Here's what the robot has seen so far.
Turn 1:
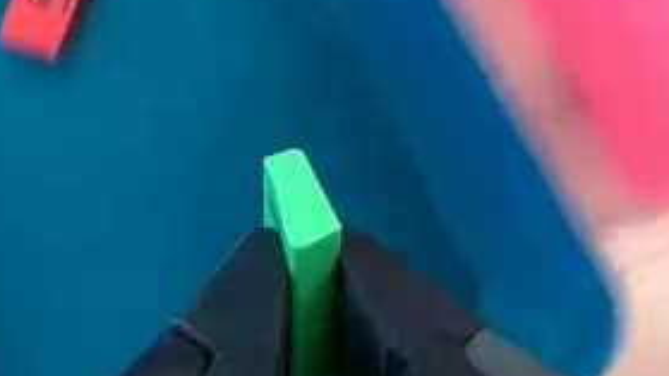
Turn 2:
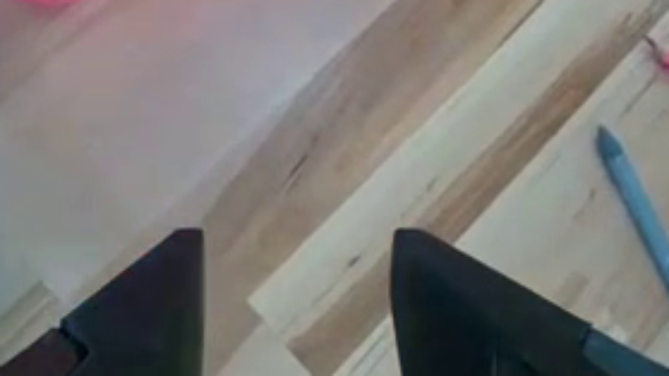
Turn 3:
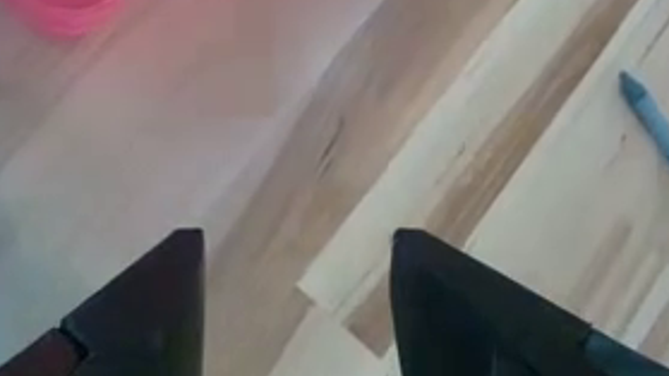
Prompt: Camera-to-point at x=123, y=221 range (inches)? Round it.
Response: Depth: 11 in.

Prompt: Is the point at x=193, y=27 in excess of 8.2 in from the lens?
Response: yes

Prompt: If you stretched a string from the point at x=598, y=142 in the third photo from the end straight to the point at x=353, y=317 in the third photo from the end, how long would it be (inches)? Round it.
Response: That's roughly 7 in.

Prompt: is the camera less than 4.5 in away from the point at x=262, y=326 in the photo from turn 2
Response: no

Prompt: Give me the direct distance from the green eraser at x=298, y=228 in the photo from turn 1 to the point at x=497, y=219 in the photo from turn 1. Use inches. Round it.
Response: Just about 5 in.

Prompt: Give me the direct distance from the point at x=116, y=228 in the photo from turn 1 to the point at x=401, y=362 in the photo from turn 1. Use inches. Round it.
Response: About 7 in.

